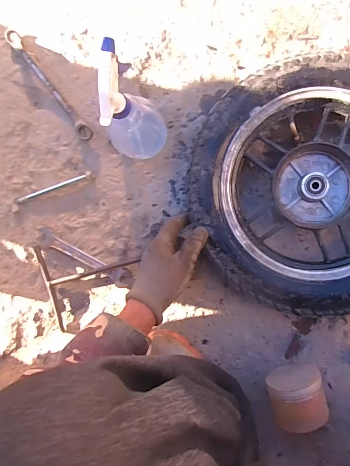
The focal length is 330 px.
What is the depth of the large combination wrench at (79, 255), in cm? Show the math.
Edges: (35, 244), (126, 274)
Physical span parallel to the image plane: about 16.4 cm
Span in pixels = sqrt((126 - 35)^2 + (274 - 244)^2) = 96 px
Depth = focal length * physical span / span in pixels = 330 * 16.4 / 96 = 56.4 cm
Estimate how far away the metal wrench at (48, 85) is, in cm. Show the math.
Edges: (6, 30), (89, 139)
Physical span parallel to the image plane: about 22.7 cm
Span in pixels = sqrt((89 - 6)^2 + (139 - 30)^2) = 137 px
Depth = focal length * physical span / span in pixels = 330 * 22.7 / 137 = 54.7 cm
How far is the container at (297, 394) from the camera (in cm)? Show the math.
Edges: (290, 363), (305, 433)
Physical span parallel to the image plane: about 11.2 cm
Span in pixels = sqrt((305 - 290)^2 + (433 - 363)^2) = 72 px
Depth = focal length * physical span / span in pixels = 330 * 11.2 / 72 = 51.3 cm
